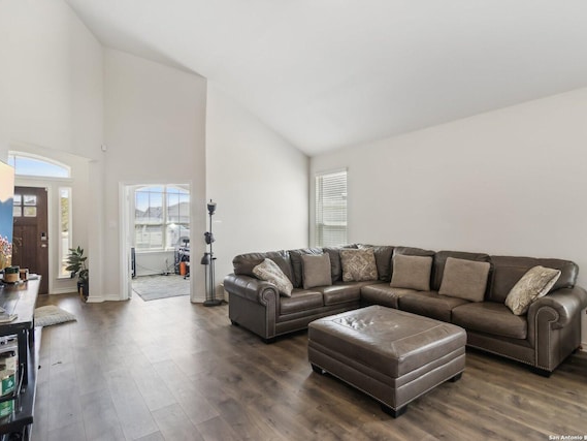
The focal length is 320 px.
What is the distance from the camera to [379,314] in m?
2.94

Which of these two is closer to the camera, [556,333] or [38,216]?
[556,333]

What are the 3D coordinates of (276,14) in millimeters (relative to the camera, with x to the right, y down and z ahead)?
(-165, -2120, 3311)

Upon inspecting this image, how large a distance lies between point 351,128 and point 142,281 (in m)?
5.60

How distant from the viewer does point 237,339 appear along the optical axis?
12.1 feet

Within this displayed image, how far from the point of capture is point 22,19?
12.8 ft

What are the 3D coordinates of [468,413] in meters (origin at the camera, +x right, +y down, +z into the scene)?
(1.22, 1.34, 2.16)

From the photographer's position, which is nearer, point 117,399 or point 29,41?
point 117,399

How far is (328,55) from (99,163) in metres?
4.17

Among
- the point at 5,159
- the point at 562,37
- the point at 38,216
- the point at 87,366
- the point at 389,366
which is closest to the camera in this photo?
the point at 389,366

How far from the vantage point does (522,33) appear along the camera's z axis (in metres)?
2.64

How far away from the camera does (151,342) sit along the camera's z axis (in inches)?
144

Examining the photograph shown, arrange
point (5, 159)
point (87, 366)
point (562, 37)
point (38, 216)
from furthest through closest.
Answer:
point (38, 216) → point (5, 159) → point (87, 366) → point (562, 37)

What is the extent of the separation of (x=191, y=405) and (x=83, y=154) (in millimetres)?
4458

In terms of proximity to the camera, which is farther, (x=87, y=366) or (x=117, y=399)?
(x=87, y=366)

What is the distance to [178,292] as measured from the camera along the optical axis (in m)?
6.10

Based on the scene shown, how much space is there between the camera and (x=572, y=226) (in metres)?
3.15

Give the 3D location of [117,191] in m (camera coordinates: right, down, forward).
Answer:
(-2.98, -0.49, 5.57)

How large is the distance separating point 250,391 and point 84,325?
9.58ft

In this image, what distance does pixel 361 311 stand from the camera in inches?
121

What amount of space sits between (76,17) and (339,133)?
427cm

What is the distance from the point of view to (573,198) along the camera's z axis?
3.14 metres

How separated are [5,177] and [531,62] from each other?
464 centimetres
